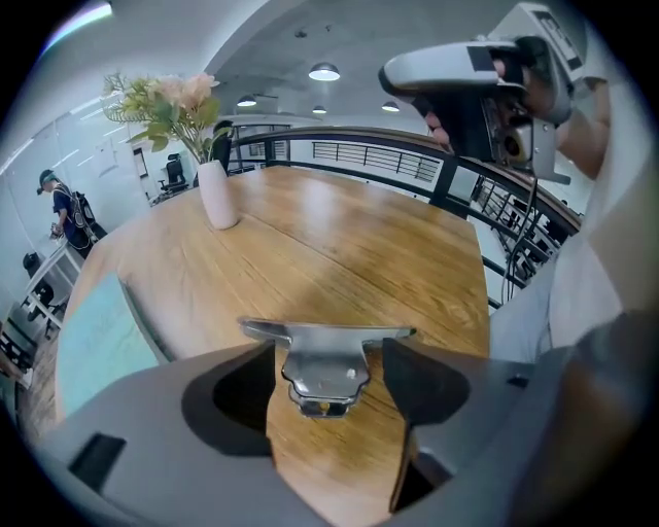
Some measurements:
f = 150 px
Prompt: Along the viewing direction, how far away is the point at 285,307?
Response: ~0.161 meters

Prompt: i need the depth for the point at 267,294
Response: ~0.171 meters

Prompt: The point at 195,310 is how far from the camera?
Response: ~0.144 meters

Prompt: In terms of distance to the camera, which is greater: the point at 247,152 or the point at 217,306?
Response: The point at 247,152

